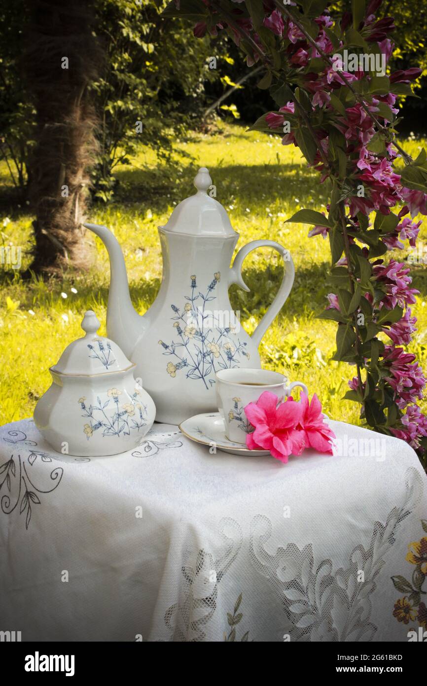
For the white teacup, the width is 0.068 m.
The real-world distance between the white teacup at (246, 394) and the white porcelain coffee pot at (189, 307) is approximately 0.135 m.
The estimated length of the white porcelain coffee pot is 0.259 m.
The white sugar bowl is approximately 0.104 m in width.
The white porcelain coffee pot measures 0.168 m across.
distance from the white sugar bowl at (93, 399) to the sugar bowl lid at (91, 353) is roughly 0.044 m
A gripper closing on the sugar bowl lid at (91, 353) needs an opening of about 0.067 m.
